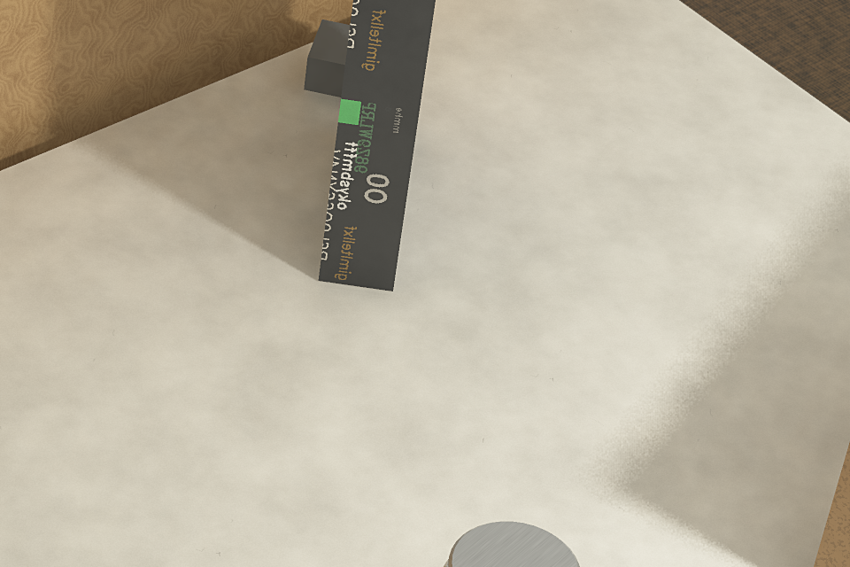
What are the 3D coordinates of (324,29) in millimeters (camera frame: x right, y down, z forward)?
(-76, -191, 2258)

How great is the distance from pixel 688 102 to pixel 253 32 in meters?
0.336

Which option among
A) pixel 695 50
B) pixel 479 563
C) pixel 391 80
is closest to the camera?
pixel 479 563

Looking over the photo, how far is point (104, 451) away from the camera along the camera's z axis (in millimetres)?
1933

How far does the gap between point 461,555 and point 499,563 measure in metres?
0.023

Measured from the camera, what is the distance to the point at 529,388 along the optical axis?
2.027m

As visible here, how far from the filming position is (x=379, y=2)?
6.327 feet

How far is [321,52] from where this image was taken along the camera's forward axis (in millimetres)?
2235

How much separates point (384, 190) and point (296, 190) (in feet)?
0.479

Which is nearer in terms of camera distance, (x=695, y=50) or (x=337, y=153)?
(x=337, y=153)

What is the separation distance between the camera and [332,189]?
2.031 meters

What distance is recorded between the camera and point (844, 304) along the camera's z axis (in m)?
2.133

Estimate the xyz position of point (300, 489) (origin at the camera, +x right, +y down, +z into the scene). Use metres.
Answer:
(-0.080, 0.132, 1.928)

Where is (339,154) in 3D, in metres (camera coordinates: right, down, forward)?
(-0.057, -0.086, 2.011)

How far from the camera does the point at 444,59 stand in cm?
229.9

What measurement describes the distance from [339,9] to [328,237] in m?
0.334

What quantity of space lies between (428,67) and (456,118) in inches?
2.50

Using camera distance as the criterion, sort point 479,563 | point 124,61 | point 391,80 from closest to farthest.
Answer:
point 479,563 → point 391,80 → point 124,61

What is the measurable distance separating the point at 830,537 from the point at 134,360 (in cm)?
47.8

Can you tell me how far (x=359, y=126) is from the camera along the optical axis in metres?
1.994

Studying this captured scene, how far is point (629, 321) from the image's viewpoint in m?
2.092

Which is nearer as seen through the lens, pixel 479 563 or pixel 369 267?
pixel 479 563

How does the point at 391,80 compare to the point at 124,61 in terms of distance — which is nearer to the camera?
the point at 391,80
